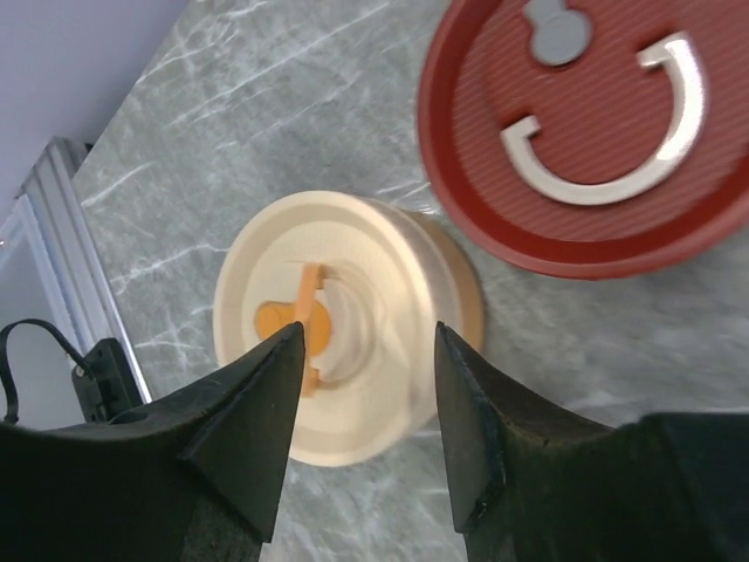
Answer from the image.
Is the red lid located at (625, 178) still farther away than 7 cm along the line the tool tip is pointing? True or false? false
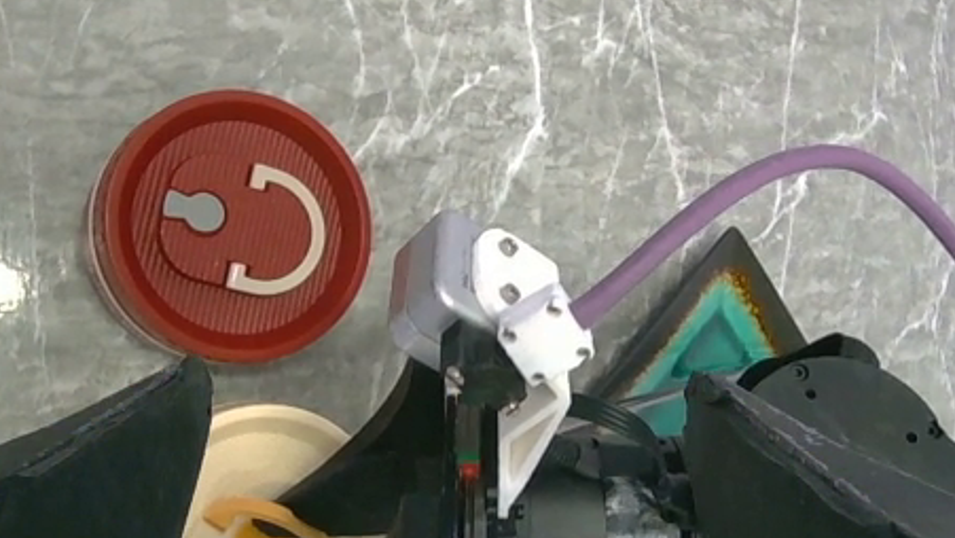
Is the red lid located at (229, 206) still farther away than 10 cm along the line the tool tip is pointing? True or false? true
